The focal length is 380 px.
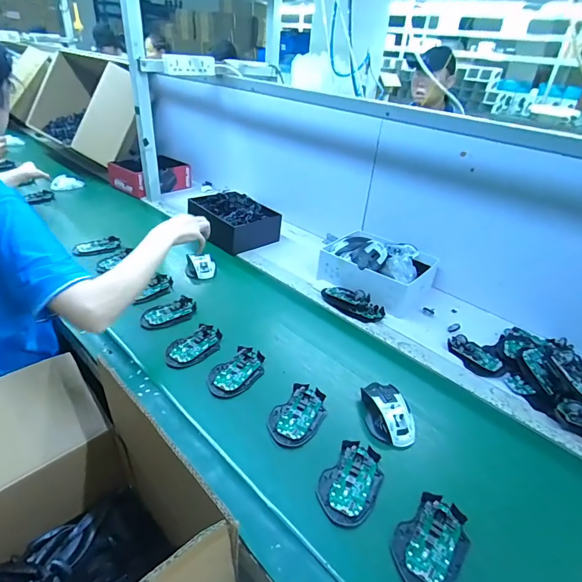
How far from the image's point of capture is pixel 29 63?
1.959 metres

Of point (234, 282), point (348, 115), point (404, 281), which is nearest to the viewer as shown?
point (404, 281)

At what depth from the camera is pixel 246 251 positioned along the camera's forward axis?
1080mm

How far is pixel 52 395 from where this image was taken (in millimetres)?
669

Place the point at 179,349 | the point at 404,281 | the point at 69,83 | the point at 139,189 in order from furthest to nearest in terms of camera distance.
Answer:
the point at 69,83 > the point at 139,189 > the point at 404,281 > the point at 179,349

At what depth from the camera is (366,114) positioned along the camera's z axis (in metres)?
0.994

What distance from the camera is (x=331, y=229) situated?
1.187 meters

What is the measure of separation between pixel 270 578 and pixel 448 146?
88.4 centimetres

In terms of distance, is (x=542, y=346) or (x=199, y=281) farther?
(x=199, y=281)

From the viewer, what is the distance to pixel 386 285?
83.5 centimetres

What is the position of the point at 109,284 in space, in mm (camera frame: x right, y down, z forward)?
(-303, -11, 634)

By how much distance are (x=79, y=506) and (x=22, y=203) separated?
54.0cm

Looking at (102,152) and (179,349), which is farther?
(102,152)

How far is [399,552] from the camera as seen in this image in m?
0.447

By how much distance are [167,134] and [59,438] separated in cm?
127.8

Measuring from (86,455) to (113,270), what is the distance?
13.84 inches

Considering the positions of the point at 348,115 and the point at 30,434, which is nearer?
the point at 30,434

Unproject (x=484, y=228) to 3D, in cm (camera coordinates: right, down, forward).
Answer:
(44.2, -14.4, 86.9)

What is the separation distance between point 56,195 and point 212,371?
3.434 feet

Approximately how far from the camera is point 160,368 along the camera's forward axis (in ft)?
2.179

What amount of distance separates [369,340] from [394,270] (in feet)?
0.636

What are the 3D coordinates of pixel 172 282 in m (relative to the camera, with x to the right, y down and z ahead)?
(-0.279, -0.021, 0.894)

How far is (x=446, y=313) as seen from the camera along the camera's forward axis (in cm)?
88.0
